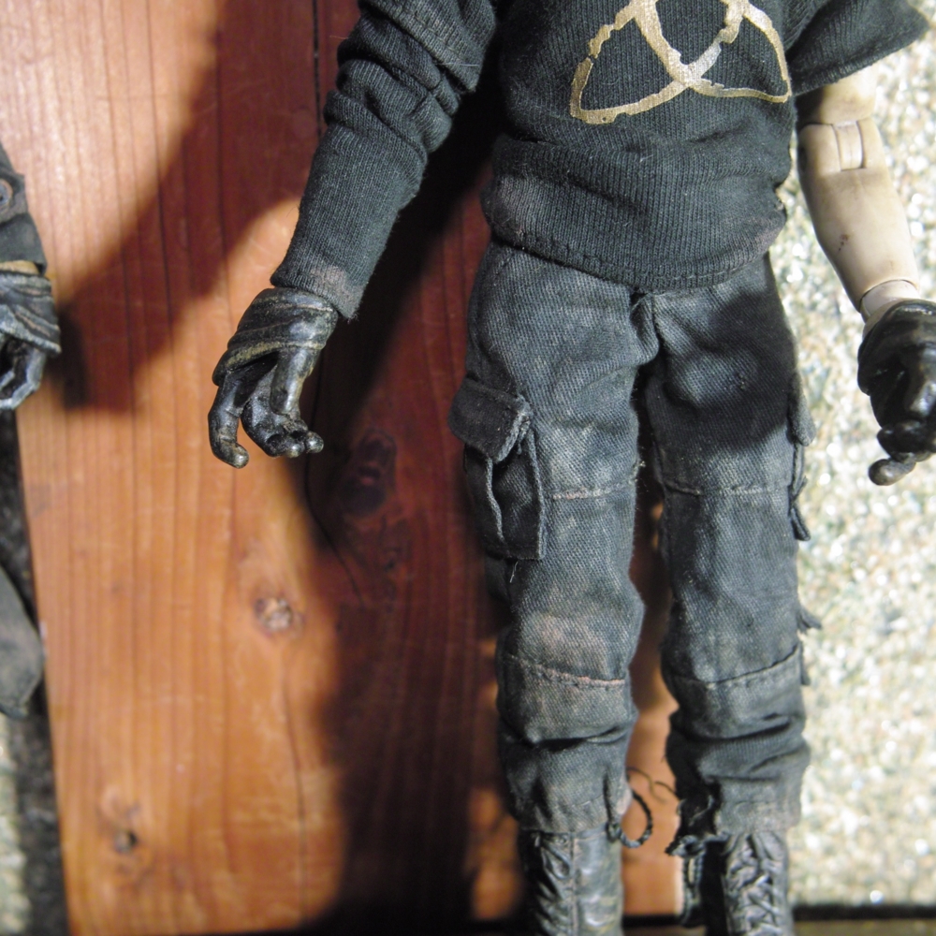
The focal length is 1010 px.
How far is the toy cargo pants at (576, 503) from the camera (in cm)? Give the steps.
Opposite edges: (576, 268), (576, 831)
Real span: about 13.4 cm
Span in pixels = 831 - 268 = 563 px
Depth = focal length * real span / span in pixels = 1010 * 13.4 / 563 = 24.0 cm
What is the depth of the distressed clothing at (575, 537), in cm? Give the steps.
Opposite edges: (571, 268), (568, 832)
Real span: about 13.4 cm
Span in pixels = sqrt((571 - 568)^2 + (832 - 268)^2) = 564 px
Depth = focal length * real span / span in pixels = 1010 * 13.4 / 564 = 24.0 cm
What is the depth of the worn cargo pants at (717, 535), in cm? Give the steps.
Opposite edges: (568, 267), (564, 834)
Real span: about 13.5 cm
Span in pixels = sqrt((568 - 564)^2 + (834 - 267)^2) = 567 px
Depth = focal length * real span / span in pixels = 1010 * 13.5 / 567 = 24.0 cm
